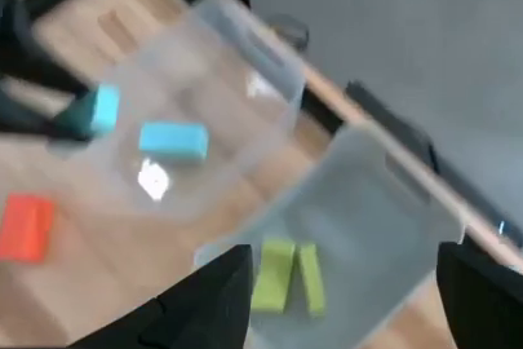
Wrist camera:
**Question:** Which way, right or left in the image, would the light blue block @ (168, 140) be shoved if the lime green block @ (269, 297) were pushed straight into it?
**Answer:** left

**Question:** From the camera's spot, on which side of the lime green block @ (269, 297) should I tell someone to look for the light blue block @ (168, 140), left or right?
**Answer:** left

